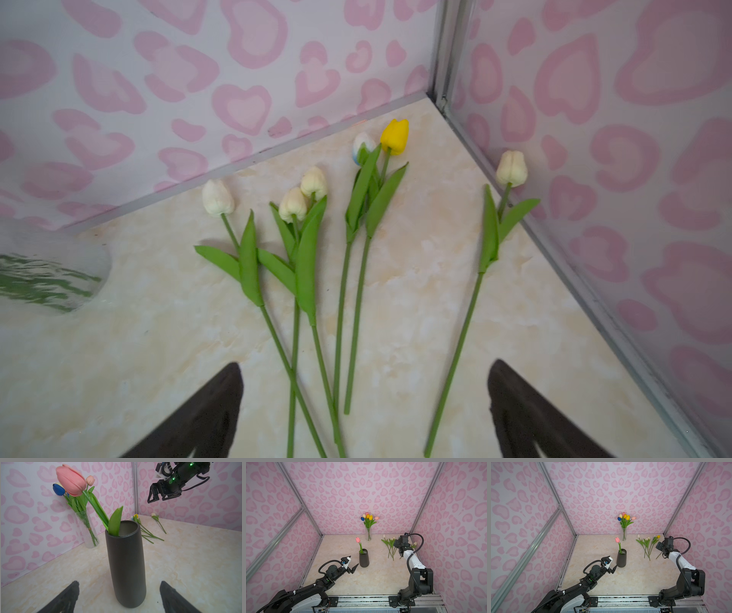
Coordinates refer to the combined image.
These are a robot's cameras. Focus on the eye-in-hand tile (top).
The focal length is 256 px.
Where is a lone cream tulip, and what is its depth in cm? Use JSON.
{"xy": [512, 168], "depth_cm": 31.4}
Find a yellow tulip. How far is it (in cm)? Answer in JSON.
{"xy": [395, 135], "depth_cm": 33.1}
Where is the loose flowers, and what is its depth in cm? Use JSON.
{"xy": [308, 254], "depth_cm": 28.0}
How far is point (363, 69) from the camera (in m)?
0.366
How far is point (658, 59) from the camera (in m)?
0.189
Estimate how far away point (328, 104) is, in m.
0.387
